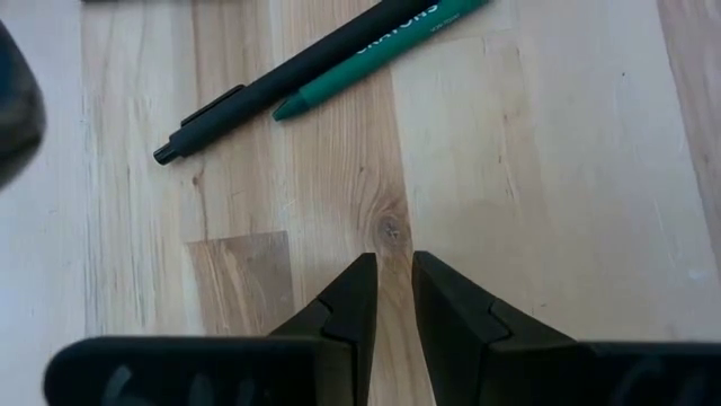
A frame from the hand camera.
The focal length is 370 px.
1. how far to strafe and how far to raise or lower to aim at the black pen @ <281, 79>
4.0cm to the left, 5.3cm up
2. So how far away from us is the black pen @ <281, 79> in this picture?
13.1cm
